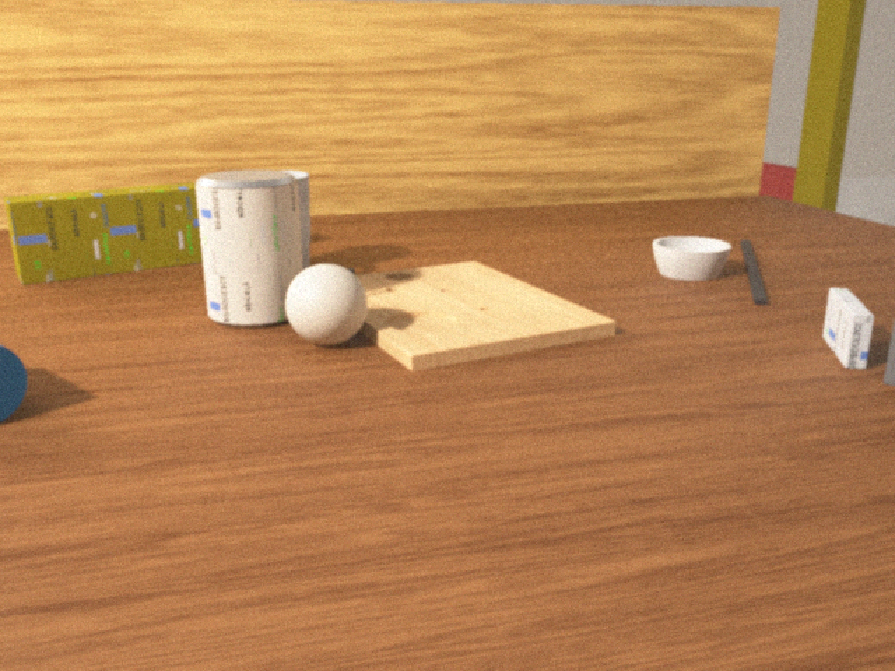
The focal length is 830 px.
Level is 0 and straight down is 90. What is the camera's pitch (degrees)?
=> 18
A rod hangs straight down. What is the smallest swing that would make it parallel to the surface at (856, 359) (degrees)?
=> 0
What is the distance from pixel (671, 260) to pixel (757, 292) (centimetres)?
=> 8.5
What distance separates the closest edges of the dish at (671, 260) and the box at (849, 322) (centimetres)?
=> 16.2
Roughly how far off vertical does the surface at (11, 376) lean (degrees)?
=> 0
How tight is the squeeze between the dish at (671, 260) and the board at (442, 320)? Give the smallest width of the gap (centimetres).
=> 14.3
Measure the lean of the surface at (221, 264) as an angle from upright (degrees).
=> 0
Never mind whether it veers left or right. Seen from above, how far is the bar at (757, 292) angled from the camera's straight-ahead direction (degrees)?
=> 16
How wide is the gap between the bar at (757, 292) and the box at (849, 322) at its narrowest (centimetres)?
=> 8.3
